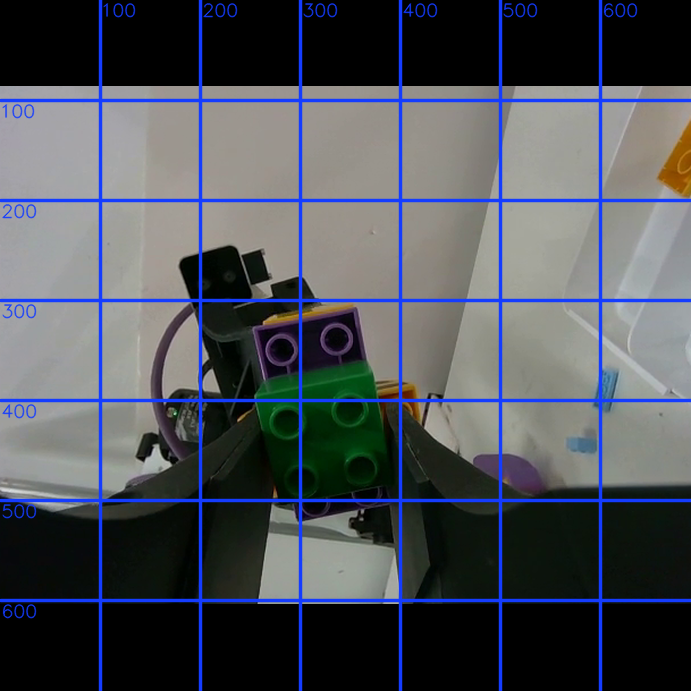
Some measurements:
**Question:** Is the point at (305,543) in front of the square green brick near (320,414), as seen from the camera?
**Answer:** no

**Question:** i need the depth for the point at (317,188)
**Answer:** The distance between the camera and the point at (317,188) comes out to 74.2 centimeters.

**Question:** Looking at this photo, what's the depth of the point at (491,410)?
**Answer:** In this image, the depth of the point at (491,410) is roughly 55.9 centimeters.

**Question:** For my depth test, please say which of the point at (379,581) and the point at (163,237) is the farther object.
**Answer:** Out of the point at (379,581) and the point at (163,237), the one further from the camera is the point at (379,581).

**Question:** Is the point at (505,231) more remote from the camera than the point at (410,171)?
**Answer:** no

